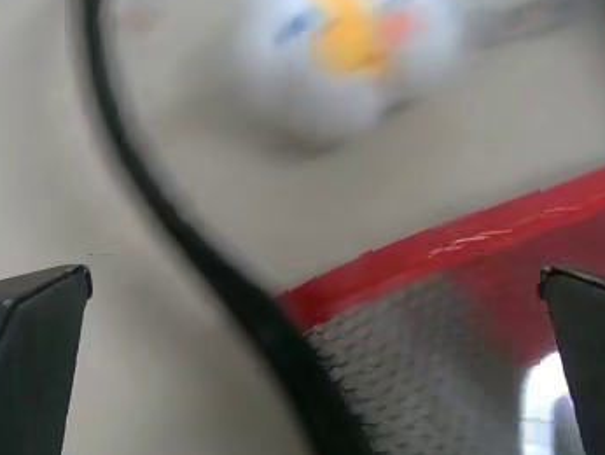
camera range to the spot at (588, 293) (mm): 94
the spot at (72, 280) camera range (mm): 91
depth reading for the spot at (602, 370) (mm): 89
